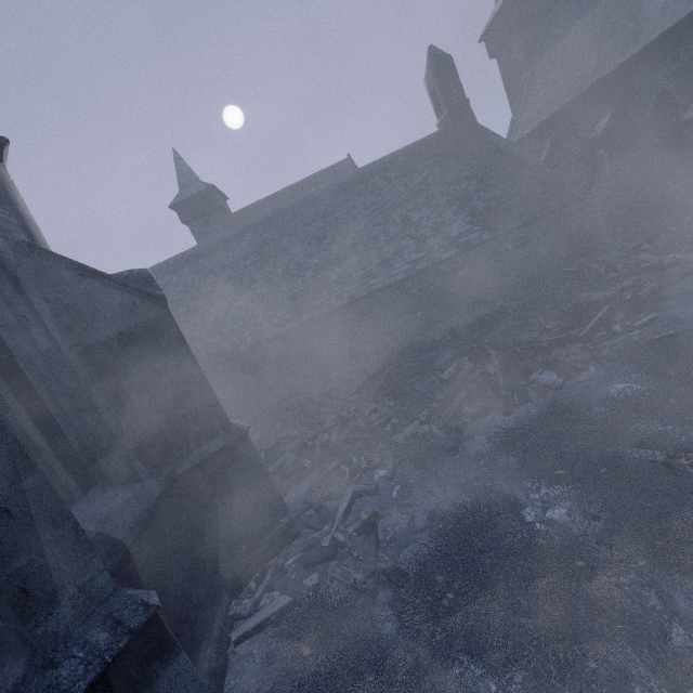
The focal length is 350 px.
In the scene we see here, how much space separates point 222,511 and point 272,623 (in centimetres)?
176

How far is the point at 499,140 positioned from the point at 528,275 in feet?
25.5

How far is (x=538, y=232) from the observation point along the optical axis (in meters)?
14.9

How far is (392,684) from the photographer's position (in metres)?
3.45

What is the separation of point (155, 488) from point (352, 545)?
121 inches

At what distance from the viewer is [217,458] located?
5691 millimetres

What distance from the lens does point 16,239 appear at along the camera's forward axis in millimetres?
4590

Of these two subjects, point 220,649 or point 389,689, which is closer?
point 389,689

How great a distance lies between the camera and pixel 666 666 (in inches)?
109

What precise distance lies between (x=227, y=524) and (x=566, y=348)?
27.5 feet

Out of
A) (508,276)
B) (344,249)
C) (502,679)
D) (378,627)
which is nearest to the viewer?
(502,679)

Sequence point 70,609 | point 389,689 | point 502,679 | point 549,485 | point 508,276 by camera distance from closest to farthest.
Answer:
point 70,609 < point 502,679 < point 389,689 < point 549,485 < point 508,276

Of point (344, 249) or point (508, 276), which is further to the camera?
point (344, 249)

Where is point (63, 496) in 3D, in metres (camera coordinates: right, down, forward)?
(-3.37, 1.79, 4.12)

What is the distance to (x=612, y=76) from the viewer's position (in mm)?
15602

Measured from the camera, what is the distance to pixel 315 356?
15.4 metres

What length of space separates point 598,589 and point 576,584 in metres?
0.24

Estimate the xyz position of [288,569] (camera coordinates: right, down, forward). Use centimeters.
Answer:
(-93, 357, 557)

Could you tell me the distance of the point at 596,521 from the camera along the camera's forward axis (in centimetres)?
413

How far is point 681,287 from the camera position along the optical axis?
30.1ft

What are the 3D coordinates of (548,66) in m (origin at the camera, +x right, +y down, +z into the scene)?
(12.13, -16.81, 20.81)

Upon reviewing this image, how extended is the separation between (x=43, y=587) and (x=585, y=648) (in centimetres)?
422

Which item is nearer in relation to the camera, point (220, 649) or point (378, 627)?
point (378, 627)
